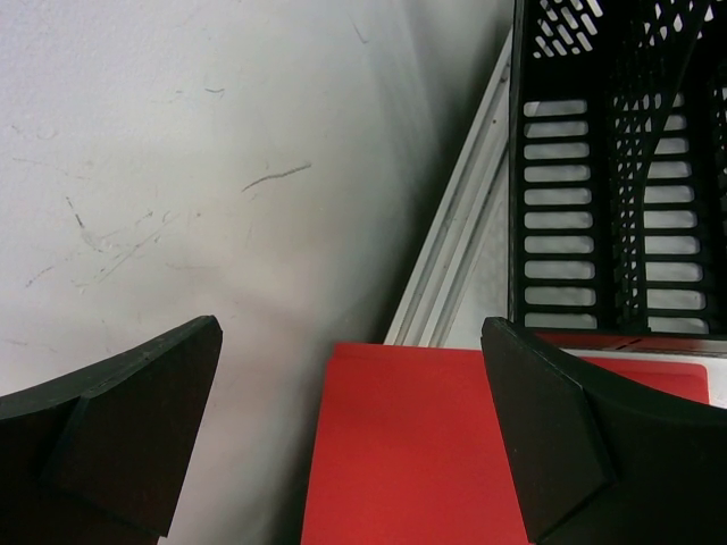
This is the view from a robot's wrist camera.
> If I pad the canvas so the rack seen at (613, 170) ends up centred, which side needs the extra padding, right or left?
right
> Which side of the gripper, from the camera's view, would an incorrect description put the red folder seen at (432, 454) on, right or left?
left
